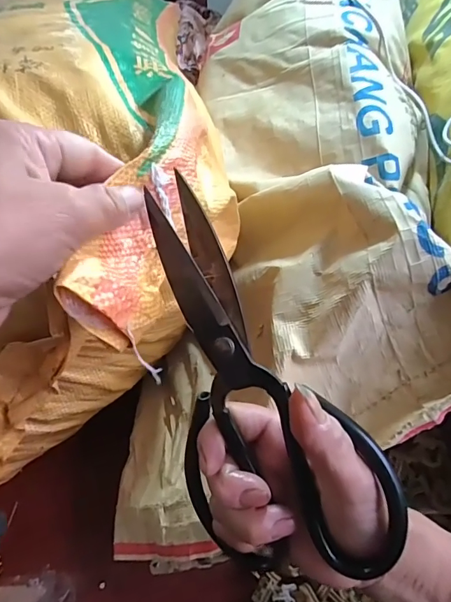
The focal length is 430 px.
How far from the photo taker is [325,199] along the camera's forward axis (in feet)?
1.079

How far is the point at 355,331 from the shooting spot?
0.955 feet

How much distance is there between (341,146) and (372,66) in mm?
108

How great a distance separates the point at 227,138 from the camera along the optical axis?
1.587 feet

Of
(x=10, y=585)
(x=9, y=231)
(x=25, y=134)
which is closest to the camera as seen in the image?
(x=9, y=231)

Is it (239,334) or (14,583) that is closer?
(239,334)

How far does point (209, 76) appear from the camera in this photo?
1.796ft

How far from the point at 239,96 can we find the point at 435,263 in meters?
0.332

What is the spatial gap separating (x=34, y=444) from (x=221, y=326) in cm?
28.0

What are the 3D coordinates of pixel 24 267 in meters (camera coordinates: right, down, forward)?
(-0.066, -0.011, 0.142)

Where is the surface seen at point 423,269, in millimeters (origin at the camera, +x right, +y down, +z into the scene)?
(125, -20, 271)

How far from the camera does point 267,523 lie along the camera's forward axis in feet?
0.675

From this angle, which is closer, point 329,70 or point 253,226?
point 253,226

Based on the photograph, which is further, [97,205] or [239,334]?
[239,334]

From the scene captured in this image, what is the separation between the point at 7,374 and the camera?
0.329 metres

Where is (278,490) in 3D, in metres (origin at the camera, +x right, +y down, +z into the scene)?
(0.027, 0.096, 0.220)

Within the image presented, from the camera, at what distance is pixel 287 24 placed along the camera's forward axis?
496 millimetres

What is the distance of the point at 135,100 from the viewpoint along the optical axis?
350mm

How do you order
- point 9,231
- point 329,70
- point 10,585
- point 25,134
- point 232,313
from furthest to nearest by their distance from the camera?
1. point 329,70
2. point 10,585
3. point 232,313
4. point 25,134
5. point 9,231

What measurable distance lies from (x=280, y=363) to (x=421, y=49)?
510mm

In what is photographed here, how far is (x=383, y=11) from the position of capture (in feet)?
1.646

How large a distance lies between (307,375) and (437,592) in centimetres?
13.4

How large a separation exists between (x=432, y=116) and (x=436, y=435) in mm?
342
